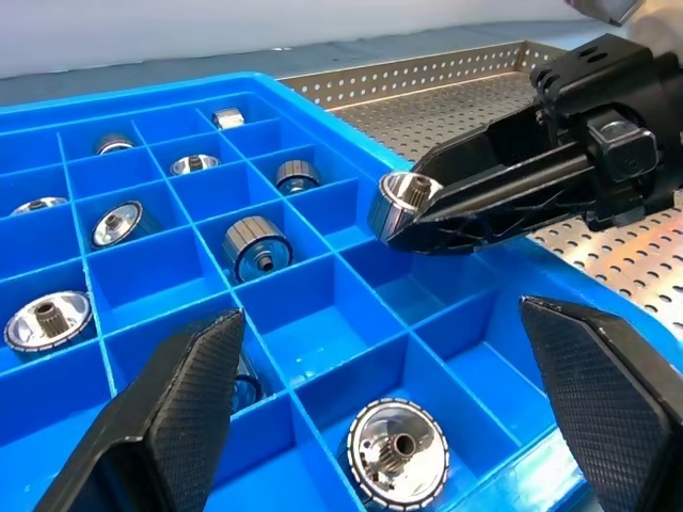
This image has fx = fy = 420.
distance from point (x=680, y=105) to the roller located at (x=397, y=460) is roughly 5.8in
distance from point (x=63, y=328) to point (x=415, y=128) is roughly 14.3in
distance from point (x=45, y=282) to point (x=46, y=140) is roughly 5.3in
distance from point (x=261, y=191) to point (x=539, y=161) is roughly 6.3in
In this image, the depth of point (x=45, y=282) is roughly 7.3in.
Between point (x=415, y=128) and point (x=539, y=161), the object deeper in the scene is point (x=415, y=128).
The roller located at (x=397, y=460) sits 5.4in from the camera.
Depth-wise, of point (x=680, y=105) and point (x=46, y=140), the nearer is point (x=680, y=105).
